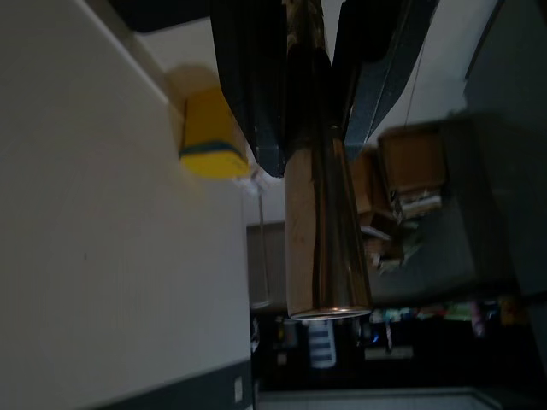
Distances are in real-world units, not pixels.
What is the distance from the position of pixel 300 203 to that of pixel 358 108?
0.081 ft

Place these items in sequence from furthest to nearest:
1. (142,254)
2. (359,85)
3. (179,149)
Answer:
1. (179,149)
2. (142,254)
3. (359,85)

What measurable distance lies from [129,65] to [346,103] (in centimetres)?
95.6

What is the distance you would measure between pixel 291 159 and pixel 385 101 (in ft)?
0.077

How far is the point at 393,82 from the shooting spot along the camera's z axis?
7.0 centimetres

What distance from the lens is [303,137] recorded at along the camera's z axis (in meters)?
0.074

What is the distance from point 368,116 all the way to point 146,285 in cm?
84.1

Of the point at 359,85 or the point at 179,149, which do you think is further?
the point at 179,149

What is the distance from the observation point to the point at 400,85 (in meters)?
0.071

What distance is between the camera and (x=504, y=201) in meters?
0.927

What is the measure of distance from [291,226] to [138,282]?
81.1 centimetres

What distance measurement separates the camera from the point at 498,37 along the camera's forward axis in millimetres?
856

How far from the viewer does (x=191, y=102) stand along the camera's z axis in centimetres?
109.7

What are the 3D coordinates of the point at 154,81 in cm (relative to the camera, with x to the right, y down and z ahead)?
(-34.2, -37.0, 95.1)

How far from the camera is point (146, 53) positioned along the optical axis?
3.023ft

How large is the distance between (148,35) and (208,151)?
34.0 centimetres

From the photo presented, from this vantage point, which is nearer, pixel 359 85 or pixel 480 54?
pixel 359 85

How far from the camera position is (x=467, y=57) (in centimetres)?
101.1

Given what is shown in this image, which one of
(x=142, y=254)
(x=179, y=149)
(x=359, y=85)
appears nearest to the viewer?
(x=359, y=85)

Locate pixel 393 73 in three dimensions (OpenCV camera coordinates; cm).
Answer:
(2.4, -2.8, 6.8)

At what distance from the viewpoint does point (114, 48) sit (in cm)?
82.0

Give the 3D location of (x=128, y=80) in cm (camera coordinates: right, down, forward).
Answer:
(-37.6, -33.8, 86.1)
